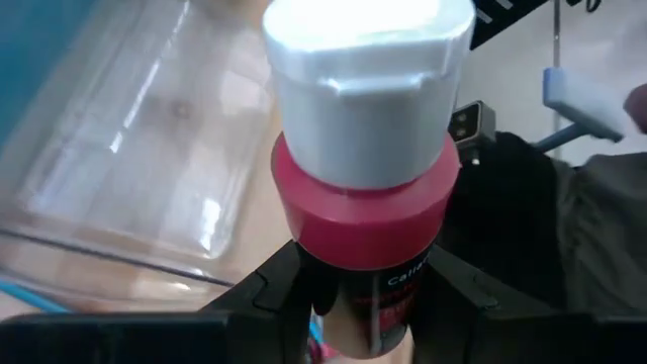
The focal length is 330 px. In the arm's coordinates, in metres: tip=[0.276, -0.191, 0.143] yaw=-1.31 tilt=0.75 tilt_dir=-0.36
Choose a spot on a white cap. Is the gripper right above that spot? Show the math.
White cap: at (367, 55)
Where the gripper would land: (241, 254)
Gap right in the picture ≈ -0.042 m, after correcting for the viewing angle (in raw pixels, the point is right of the landing spot)
Gap up in the picture ≈ 0.015 m
Picture right, in the arm's axes = (cos(yaw), sin(yaw)) = (cos(-1.31), sin(-1.31)) = (0.258, -0.966)
Picture up, in the arm's axes = (-sin(yaw), cos(yaw)) = (0.966, 0.258)
Move = gap right × picture right + gap up × picture up = -0.042 × (0.258, -0.966) + 0.015 × (0.966, 0.258) = (0.004, 0.044) m
Goal = tip + move = (0.276, -0.191) + (0.004, 0.044) = (0.280, -0.147) m
Distance to move = √(0.004² + 0.044²) = 0.044 m
Lined up (within 0.02 m)? 0.044 ≥ 0.02, so no
